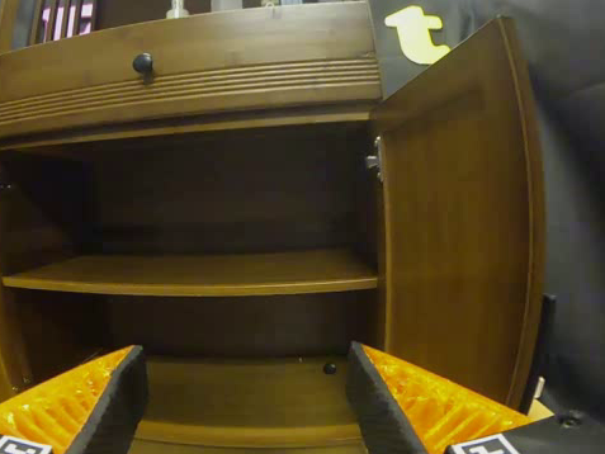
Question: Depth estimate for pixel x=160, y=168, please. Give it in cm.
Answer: Roughly 81.5 centimeters.

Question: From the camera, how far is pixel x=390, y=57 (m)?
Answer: Pixel x=390, y=57 sits about 1.277 meters away.

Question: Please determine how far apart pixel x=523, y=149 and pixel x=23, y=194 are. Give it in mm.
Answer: That's roughly 659 millimeters.

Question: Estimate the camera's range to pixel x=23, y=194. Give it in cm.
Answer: The depth is 53.9 centimeters.

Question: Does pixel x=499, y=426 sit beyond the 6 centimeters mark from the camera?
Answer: Yes.

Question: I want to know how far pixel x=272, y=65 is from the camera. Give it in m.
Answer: I'd say 0.453 meters.

